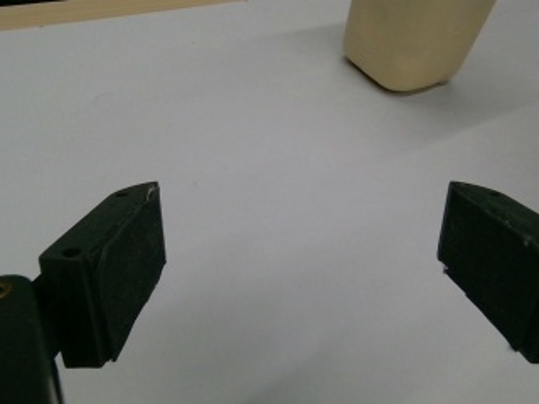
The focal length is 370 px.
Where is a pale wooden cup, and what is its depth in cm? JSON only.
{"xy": [415, 41], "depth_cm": 26.0}
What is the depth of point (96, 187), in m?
0.201
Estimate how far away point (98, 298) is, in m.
0.069
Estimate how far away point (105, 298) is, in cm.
7.1
